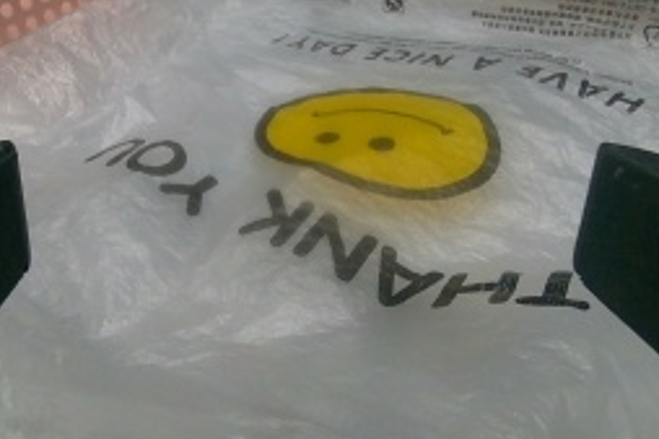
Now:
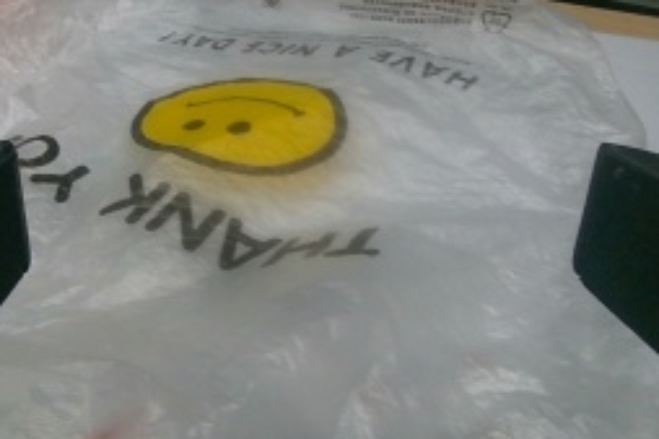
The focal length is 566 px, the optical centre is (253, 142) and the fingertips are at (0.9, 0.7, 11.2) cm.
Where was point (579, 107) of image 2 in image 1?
out of view
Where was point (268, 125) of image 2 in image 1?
[413, 143]
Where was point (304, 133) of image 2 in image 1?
[456, 154]
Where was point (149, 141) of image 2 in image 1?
[280, 153]
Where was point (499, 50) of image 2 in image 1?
out of view
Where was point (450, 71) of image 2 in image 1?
[610, 91]
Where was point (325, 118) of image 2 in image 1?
[476, 138]
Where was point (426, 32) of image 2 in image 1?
[576, 45]
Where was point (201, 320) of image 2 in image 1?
[373, 366]
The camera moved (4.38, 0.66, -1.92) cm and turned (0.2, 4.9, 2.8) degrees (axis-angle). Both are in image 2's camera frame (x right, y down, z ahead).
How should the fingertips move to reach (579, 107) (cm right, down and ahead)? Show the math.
Match in image 1: out of view, so can't triangulate
Depth by eye: about 27.9 cm
Right of the camera = (x - centre x) * depth / focal length = (579 - 253) * 27.9 / 566 = 16.1 cm
Down from the camera = (y - centre y) * depth / focal length = (107 - 142) * 27.9 / 566 = -1.7 cm
Offset = (right, down, depth) - fingertips = (16.1, -1.7, 27.9) - (0.9, 0.7, 11.2) = (15.2, -2.4, 16.7) cm
Between the fingers? no
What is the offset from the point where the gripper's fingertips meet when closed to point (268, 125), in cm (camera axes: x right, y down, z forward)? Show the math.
Match in image 1: (413, 143)
Lens distortion: small
Corrected for the turn = (413, 143) rotated by (-0.2, -4.9, -2.8) degrees = (362, 138)
Disparity in x = 362 - 268 = 94 px
Pixels from centre = 362 - 253 = 109 px
Depth = (focal length * move right - pixels from centre * move ahead) / disparity = (566 * 4.38 - 109 * (-1.92)) / 94 = (2479.08 - (-209.28)) / 94 = 2688.36 / 94 = 28.6 cm
Right of the camera = (x - centre x) * depth / focal length = (268 - 253) * 28.6 / 566 = 0.8 cm
Down from the camera = (y - centre y) * depth / focal length = (125 - 142) * 28.6 / 566 = -0.9 cm
Offset = (right, down, depth) - fingertips = (0.8, -0.9, 28.6) - (0.9, 0.7, 11.2) = (-0.1, -1.6, 17.4) cm
Between the fingers? no
